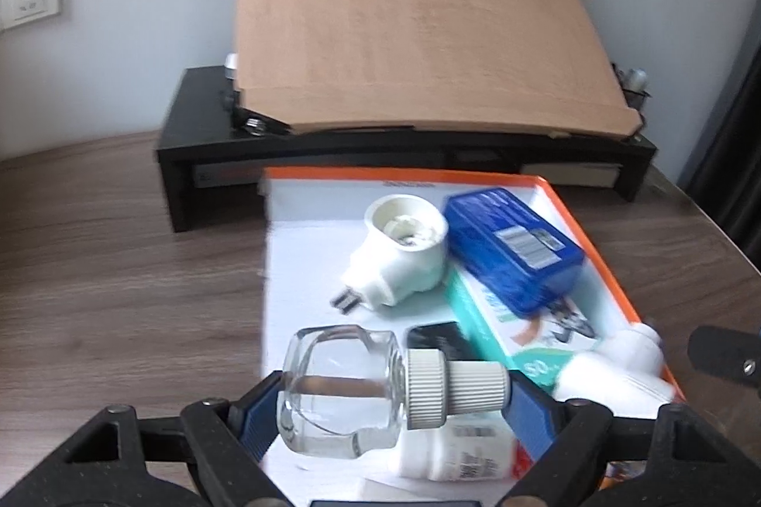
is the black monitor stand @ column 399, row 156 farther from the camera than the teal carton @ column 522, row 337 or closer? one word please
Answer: Farther
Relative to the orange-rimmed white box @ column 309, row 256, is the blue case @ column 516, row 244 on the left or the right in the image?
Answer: Right
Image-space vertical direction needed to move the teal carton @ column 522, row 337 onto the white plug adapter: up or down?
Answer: Up
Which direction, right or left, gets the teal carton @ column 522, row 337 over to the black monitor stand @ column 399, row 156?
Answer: Left
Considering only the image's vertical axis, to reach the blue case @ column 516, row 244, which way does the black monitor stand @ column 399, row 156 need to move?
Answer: Down
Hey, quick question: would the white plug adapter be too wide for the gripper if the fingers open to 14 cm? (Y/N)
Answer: N
